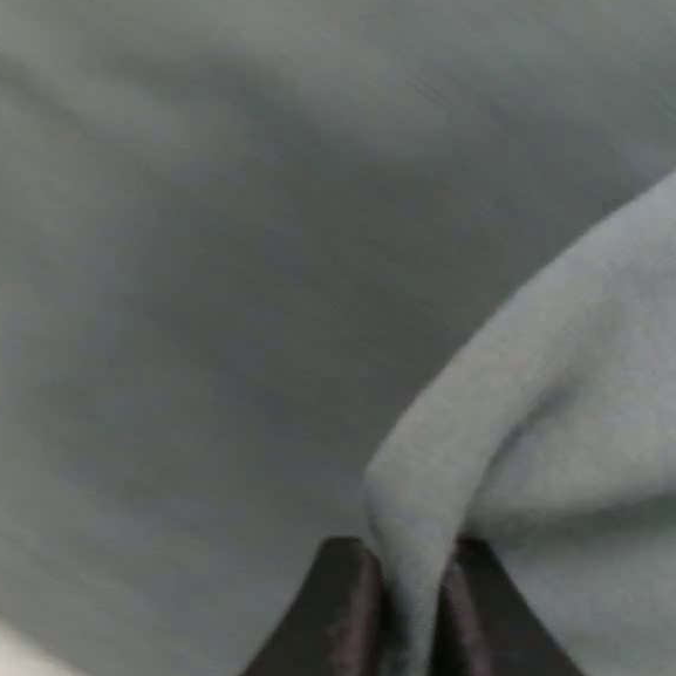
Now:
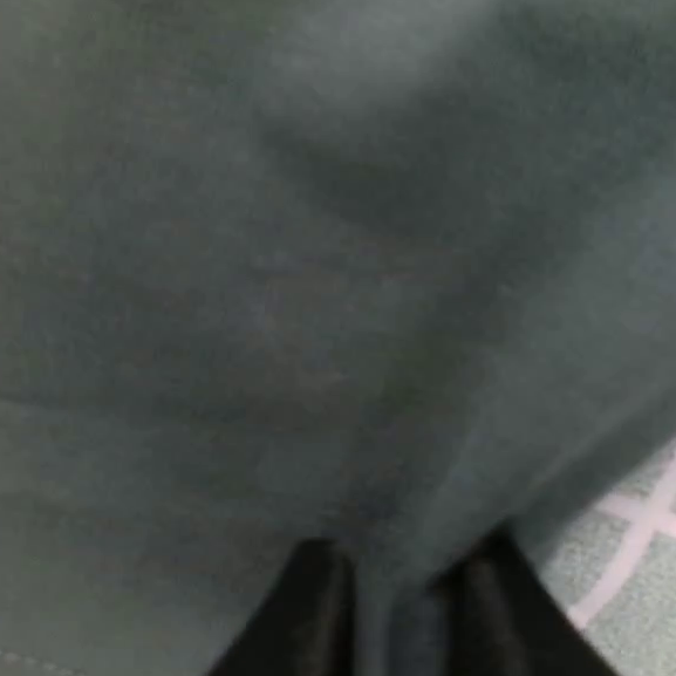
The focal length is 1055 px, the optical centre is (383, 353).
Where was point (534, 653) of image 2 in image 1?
on the gripper
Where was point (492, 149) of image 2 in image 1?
out of view
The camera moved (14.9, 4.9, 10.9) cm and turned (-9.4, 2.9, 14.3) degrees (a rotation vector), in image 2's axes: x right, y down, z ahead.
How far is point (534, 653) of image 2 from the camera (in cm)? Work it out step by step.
In image 1: it moves with the camera, so can't triangulate
Depth: about 9.0 cm
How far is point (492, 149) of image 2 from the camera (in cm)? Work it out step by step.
In image 1: out of view, so can't triangulate
Depth: about 9.2 cm
